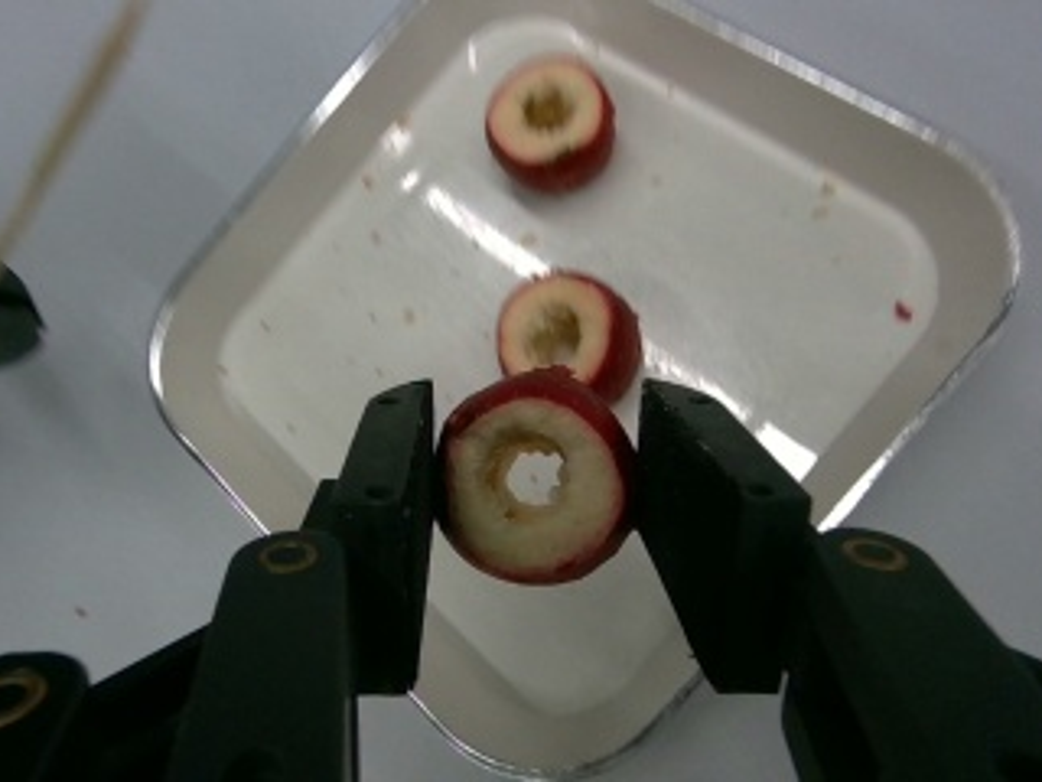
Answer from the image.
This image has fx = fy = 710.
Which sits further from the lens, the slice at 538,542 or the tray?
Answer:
The tray.
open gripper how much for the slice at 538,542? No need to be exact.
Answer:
Approximately 22 millimeters.
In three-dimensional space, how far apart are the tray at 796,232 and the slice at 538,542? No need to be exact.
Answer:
Approximately 108 millimeters.
